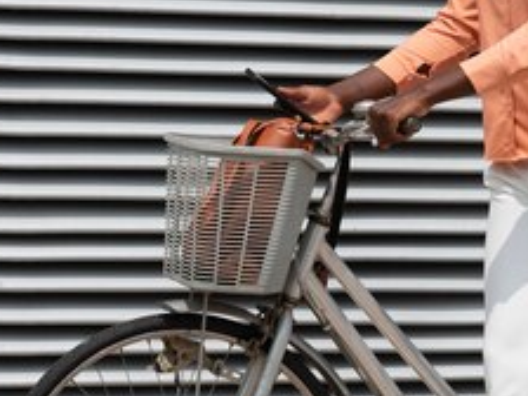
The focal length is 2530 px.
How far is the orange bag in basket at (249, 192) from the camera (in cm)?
550.4
